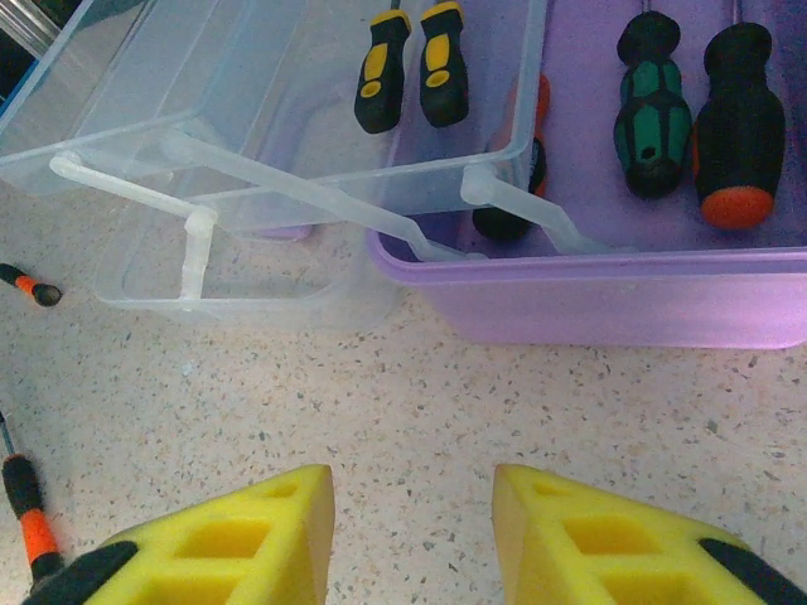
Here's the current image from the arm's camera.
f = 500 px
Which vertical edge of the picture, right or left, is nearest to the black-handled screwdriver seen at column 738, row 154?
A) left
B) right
B
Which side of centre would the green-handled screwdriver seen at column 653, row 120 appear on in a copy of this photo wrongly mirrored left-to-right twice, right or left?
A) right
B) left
A
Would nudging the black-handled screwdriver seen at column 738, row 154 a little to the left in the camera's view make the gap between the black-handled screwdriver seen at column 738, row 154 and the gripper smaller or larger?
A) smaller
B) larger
A
